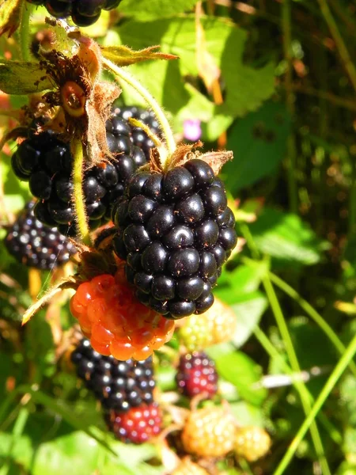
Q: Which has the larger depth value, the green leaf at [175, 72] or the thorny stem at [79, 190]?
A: green leaf
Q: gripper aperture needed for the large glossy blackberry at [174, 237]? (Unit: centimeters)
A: 1.8
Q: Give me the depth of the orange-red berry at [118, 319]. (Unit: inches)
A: 5.2
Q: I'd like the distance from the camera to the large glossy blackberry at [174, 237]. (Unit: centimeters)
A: 12.6
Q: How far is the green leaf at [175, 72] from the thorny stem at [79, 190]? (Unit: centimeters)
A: 7.6
